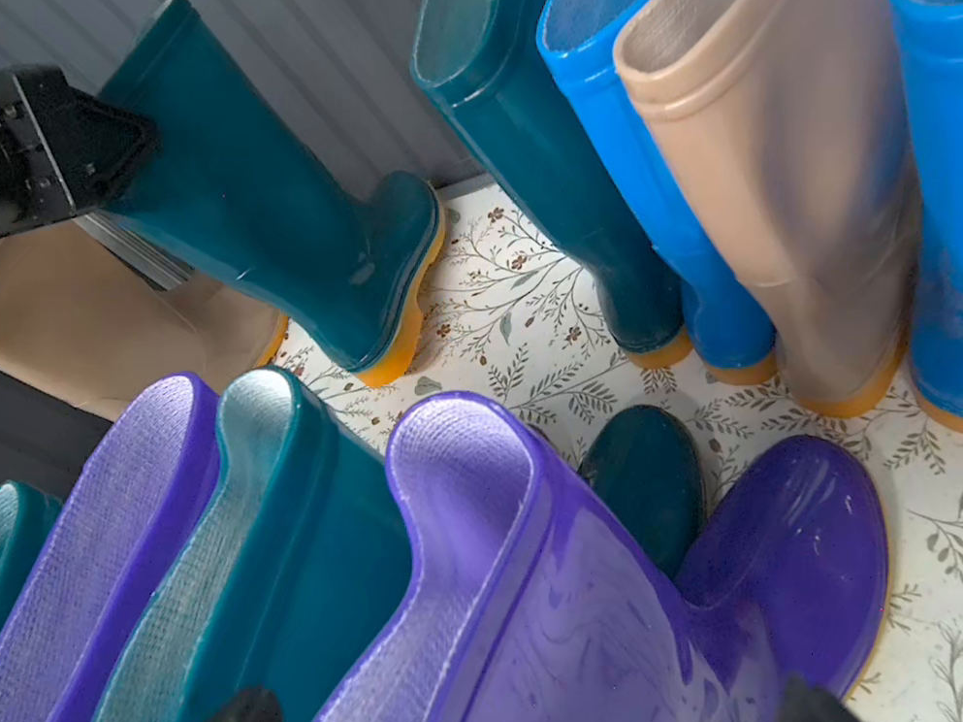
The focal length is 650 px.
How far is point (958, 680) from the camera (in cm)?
30.4
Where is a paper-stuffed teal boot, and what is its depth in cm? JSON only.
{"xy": [234, 199], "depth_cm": 44.4}
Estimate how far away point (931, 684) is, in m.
0.308
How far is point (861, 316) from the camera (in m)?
0.326
